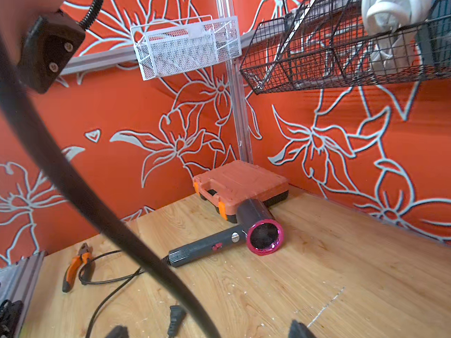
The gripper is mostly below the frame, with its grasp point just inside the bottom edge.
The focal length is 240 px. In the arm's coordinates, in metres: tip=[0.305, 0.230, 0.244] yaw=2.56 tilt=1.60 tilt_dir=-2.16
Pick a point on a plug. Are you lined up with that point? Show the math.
Plug: pixel (176, 321)
Going straight down, the gripper lands: below the picture
Offset right in the picture ≈ -0.096 m
Offset up in the picture ≈ 0.203 m
Picture right, in the arm's axes = (cos(yaw), sin(yaw)) = (cos(2.56), sin(2.56)) = (-0.836, 0.549)
Picture up, in the arm's axes = (-sin(yaw), cos(yaw)) = (-0.549, -0.836)
Move = offset right · picture right + offset up · picture up = -0.096 · (-0.836, 0.549) + 0.203 · (-0.549, -0.836) = (-0.031, -0.222) m
New position = tip + move = (0.305, 0.230) + (-0.031, -0.222) = (0.274, 0.008) m
Distance to move = √((-0.031)² + (-0.222)²) = 0.224 m
Lined up (within 0.02 m)? 0.224 ≥ 0.02, so no
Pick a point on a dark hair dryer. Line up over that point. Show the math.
Dark hair dryer: pixel (258, 229)
Going straight down, the gripper lands: below the picture
Offset right in the picture ≈ 0.063 m
Offset up in the picture ≈ 0.339 m
Picture right, in the arm's axes = (cos(yaw), sin(yaw)) = (cos(2.56), sin(2.56)) = (-0.836, 0.549)
Picture up, in the arm's axes = (-sin(yaw), cos(yaw)) = (-0.549, -0.836)
Move = offset right · picture right + offset up · picture up = 0.063 · (-0.836, 0.549) + 0.339 · (-0.549, -0.836) = (-0.239, -0.249) m
New position = tip + move = (0.305, 0.230) + (-0.239, -0.249) = (0.066, -0.019) m
Distance to move = √((-0.239)² + (-0.249)²) = 0.345 m
Already lined up (within 0.02 m)? 0.345 ≥ 0.02, so no
